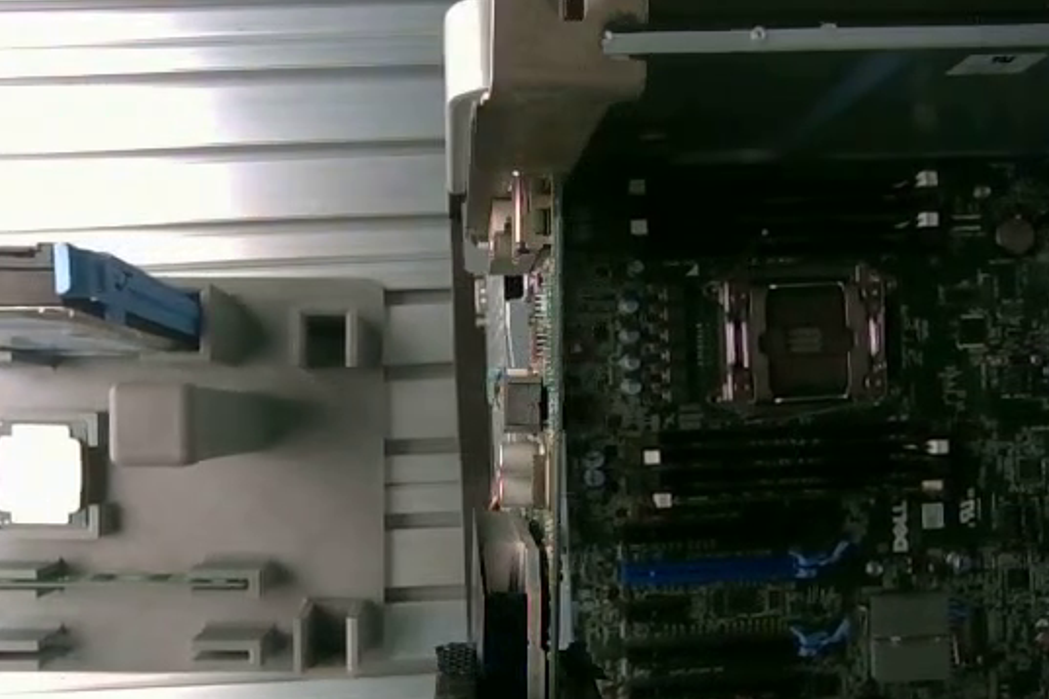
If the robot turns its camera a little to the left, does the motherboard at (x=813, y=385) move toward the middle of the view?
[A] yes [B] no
[B] no
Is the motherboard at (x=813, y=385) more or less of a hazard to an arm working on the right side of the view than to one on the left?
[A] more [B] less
[A] more
